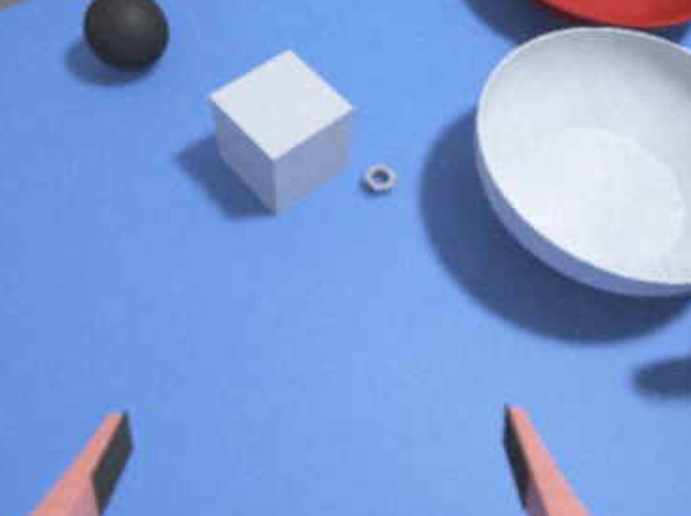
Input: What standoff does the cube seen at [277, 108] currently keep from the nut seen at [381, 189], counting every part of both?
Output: approximately 1 cm
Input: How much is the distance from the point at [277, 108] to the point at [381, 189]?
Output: approximately 6 cm
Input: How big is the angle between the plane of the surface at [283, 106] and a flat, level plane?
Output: approximately 0 degrees
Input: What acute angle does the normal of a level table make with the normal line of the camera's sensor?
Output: approximately 28 degrees
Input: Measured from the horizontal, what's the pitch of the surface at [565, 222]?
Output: approximately 0 degrees
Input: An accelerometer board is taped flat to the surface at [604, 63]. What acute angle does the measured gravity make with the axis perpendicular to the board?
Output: approximately 67 degrees
